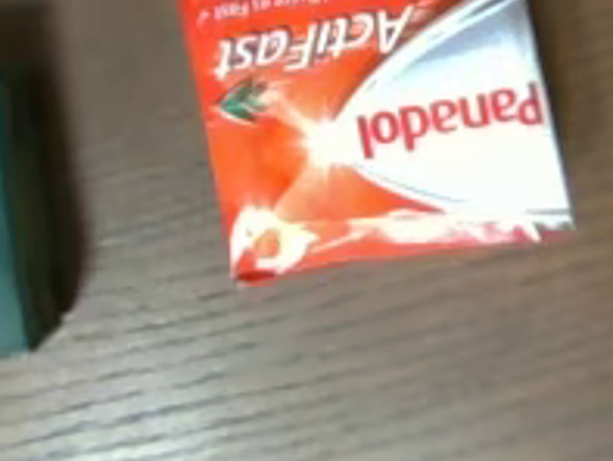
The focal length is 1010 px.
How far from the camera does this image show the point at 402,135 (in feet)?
0.649

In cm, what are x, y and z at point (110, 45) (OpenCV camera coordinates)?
(-4.4, -4.3, 23.5)

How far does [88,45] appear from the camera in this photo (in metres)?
0.235

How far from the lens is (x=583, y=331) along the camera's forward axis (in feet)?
0.781

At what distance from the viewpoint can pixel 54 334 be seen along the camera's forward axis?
0.826ft

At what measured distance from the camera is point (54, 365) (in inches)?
9.98

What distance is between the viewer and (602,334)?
23.8cm

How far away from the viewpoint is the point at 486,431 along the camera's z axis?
0.246m

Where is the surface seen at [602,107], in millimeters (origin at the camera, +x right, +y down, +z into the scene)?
(68, -28, 226)

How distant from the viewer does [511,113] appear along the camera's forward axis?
19.4 cm

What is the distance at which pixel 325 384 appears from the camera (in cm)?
24.8

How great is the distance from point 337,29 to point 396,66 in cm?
1.4

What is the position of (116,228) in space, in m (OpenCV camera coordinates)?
(-0.044, -0.001, 0.244)
